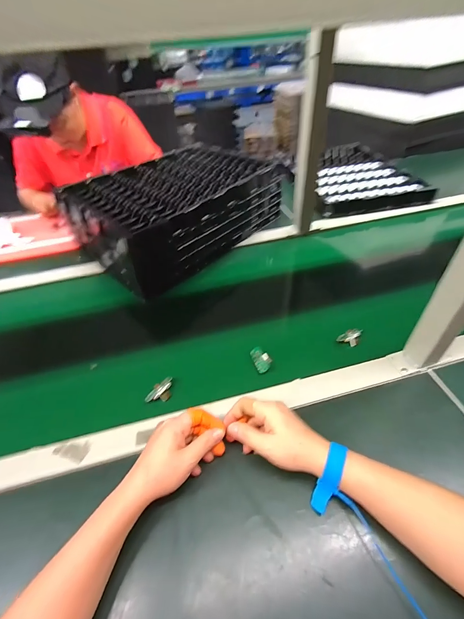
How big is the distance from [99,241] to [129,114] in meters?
0.519

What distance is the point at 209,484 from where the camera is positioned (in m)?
0.361

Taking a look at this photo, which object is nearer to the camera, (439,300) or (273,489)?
(273,489)

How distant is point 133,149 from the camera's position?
0.927 metres

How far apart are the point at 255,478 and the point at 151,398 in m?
0.186

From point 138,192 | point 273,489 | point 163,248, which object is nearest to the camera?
point 273,489

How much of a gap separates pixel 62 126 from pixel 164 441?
82.6cm

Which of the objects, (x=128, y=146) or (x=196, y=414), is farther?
(x=128, y=146)

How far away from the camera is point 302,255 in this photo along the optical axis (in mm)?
889

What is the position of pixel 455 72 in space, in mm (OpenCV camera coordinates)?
(697, -736, 913)

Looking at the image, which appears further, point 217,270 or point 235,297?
point 235,297

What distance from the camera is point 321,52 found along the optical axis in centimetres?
53.0

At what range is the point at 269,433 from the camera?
13.77 inches

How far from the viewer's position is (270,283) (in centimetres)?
90.3

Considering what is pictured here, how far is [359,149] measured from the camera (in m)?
1.123

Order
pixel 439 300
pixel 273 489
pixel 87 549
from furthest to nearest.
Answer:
pixel 439 300 → pixel 273 489 → pixel 87 549

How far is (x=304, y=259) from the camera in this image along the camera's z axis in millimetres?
902

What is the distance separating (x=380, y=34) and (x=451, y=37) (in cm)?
20.6

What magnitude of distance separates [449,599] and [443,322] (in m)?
0.295

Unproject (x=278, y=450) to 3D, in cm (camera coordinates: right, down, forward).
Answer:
(5.3, 16.2, 33.6)

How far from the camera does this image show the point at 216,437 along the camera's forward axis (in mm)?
366

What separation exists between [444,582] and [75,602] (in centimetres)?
34.1

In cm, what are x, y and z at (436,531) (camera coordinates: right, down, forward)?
(19.9, 21.5, 28.4)
